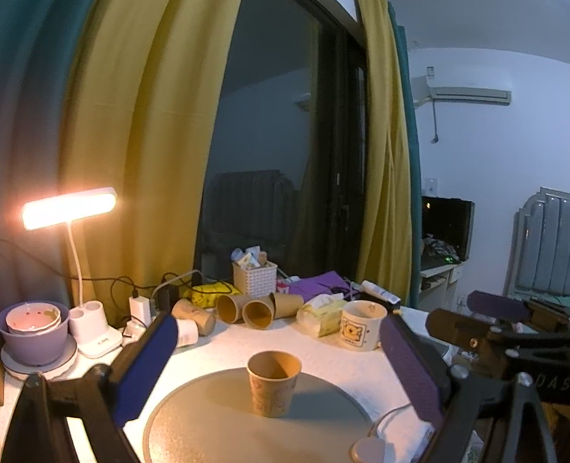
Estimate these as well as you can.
what depth is pixel x=96, y=306 at
Answer in cm. Answer in JSON.
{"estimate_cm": 43.4}

What depth does the camera see pixel x=427, y=56 at in cm? Answer in JSON.
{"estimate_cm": 183.7}

Depth-wise, which is further back, pixel x=75, y=268 or pixel x=395, y=291? Answer in JSON.
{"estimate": "pixel x=395, y=291"}

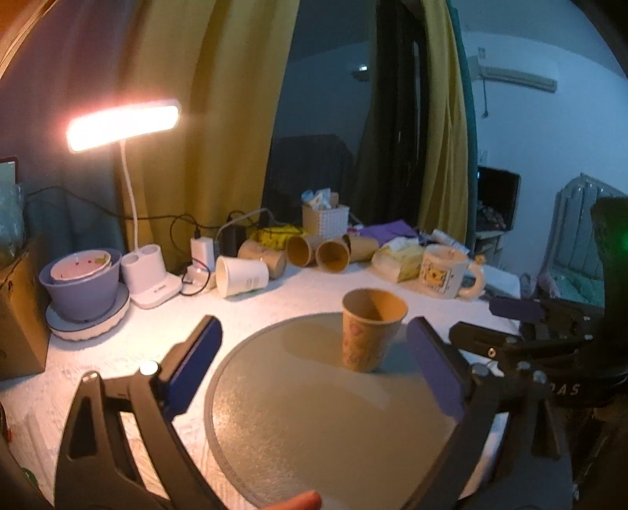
what depth is pixel x=313, y=71 at
Answer in cm. Answer in JSON.
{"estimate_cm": 74.0}

What depth does the camera see pixel x=321, y=156 at in cm? Answer in JSON.
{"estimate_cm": 92.0}

Depth-wise, which is further back, pixel x=506, y=363 or pixel x=280, y=275? Answer in JSON.
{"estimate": "pixel x=280, y=275"}

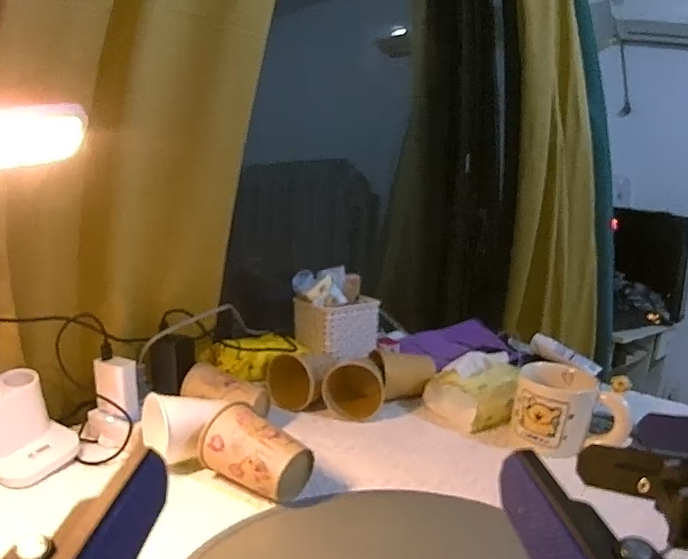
what depth is pixel x=83, y=362 at
Answer in cm. Answer in JSON.
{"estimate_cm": 43.4}

What depth does the camera see pixel x=502, y=377 at in cm? Answer in JSON.
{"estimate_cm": 54.1}

Depth-wise, which is further back, pixel x=357, y=29 or pixel x=640, y=391? Answer in JSON.
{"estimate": "pixel x=640, y=391"}

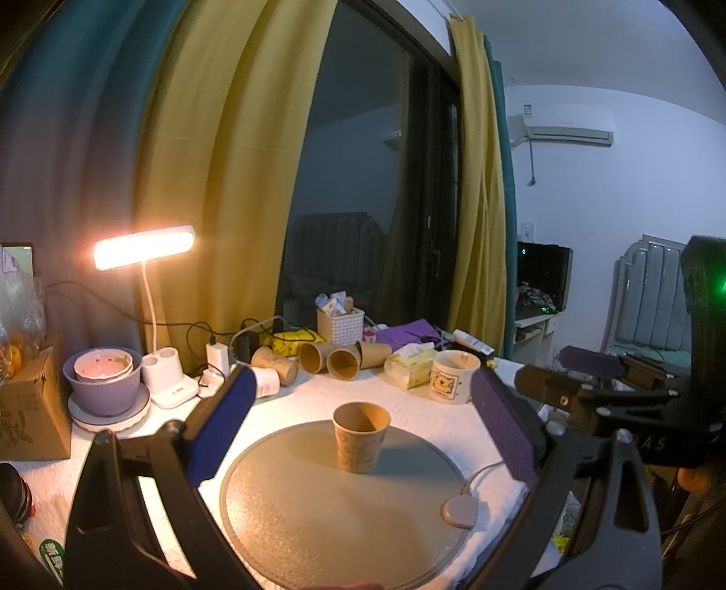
what depth is pixel x=386, y=442 at
Answer in cm. Answer in JSON.
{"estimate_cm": 39.3}

What depth does the camera see pixel x=193, y=316 at in cm? Answer in JSON.
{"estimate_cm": 51.5}

Depth-wise, which is further back, pixel x=308, y=385 or pixel x=162, y=289? Answer in JSON.
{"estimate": "pixel x=308, y=385"}

